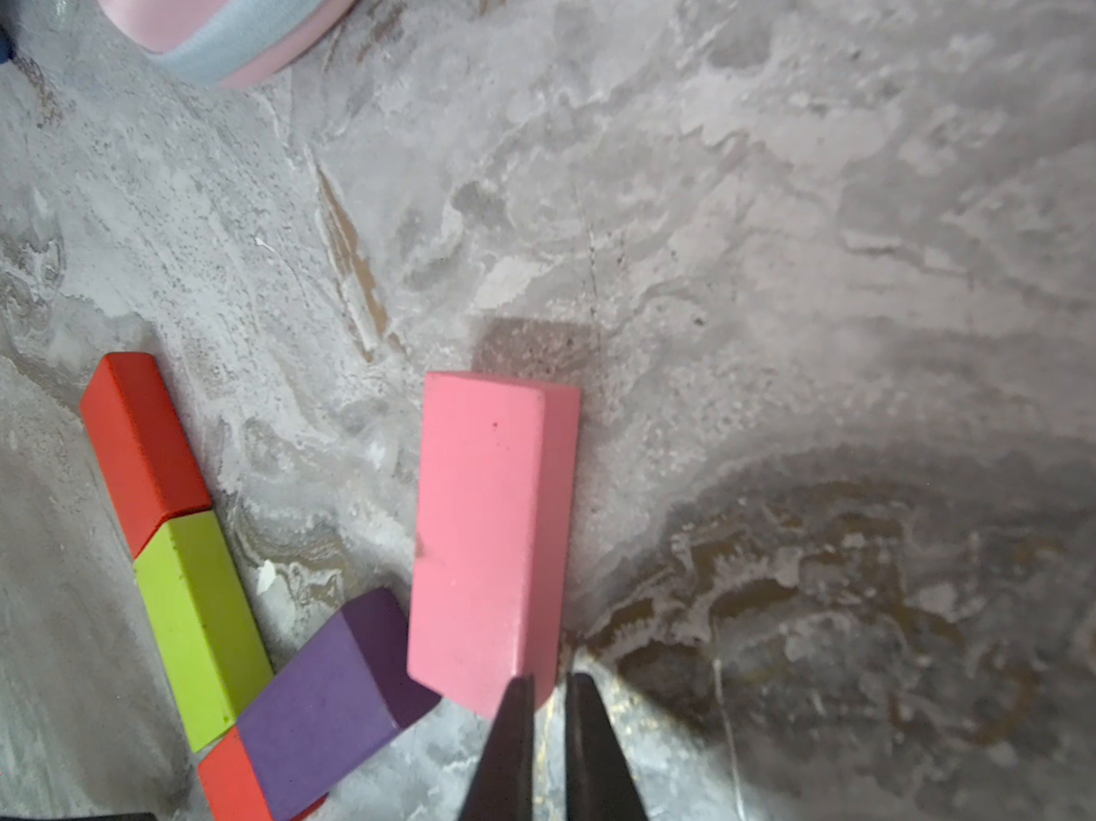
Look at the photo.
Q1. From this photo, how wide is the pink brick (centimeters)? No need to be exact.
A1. 3cm

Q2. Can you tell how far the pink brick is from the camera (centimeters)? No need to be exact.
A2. 10cm

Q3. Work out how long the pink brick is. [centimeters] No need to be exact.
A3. 6cm

